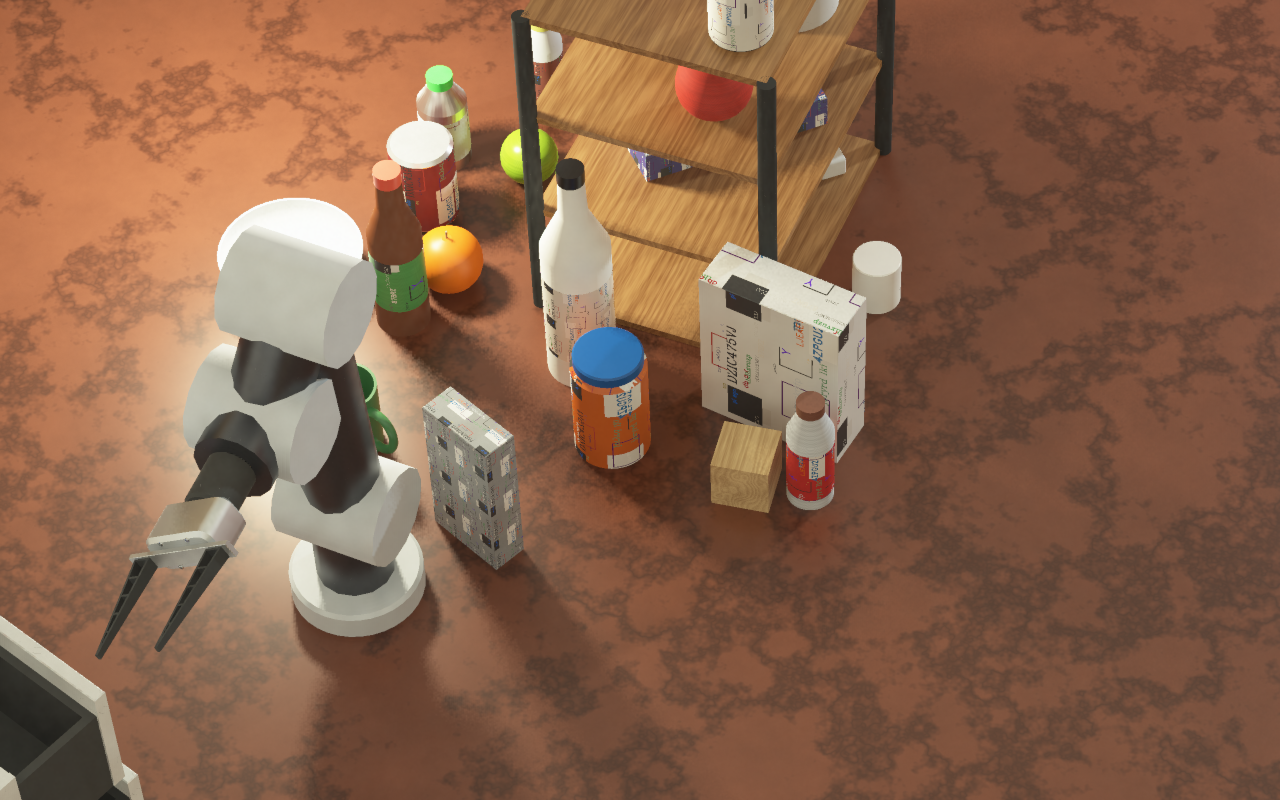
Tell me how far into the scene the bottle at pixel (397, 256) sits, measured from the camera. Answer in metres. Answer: 4.00 metres.
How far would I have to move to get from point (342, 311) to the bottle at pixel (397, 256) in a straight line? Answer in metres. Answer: 0.55 metres.
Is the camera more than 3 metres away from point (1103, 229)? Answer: Yes.
